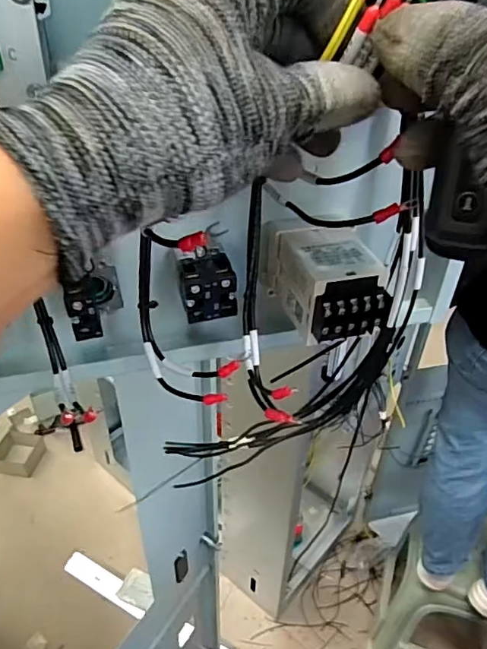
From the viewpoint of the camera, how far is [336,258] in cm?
30.2

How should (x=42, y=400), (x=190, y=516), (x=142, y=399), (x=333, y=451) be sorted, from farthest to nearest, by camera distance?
(x=42, y=400) > (x=333, y=451) > (x=190, y=516) > (x=142, y=399)

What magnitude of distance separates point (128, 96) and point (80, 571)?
1.886 metres

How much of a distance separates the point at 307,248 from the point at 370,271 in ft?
0.132

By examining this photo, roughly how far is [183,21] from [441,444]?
111.5 centimetres

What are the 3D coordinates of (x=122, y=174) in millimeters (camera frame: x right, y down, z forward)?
(-33, -41, 143)

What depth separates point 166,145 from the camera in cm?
14.4

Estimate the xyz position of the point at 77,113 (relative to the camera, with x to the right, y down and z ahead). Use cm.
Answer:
(-4.3, -5.5, 13.9)

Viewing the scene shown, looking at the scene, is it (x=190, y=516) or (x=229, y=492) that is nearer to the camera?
(x=190, y=516)

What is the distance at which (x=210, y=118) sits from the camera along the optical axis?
5.83 inches

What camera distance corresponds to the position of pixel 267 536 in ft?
5.219

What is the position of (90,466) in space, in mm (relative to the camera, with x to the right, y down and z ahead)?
(-619, 579, 2111)

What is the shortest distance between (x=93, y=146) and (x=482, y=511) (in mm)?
1214

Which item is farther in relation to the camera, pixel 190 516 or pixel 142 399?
pixel 190 516

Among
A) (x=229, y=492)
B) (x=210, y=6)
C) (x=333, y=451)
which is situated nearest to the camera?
(x=210, y=6)

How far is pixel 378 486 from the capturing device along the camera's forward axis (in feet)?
6.114

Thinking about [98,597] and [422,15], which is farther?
[98,597]

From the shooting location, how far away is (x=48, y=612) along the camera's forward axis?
161.0 cm

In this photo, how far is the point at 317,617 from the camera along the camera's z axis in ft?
5.400

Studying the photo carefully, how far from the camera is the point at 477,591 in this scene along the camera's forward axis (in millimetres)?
1262

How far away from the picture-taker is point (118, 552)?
6.116ft

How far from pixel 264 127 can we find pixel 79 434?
7.187 feet

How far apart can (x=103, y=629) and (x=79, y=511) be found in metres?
0.458
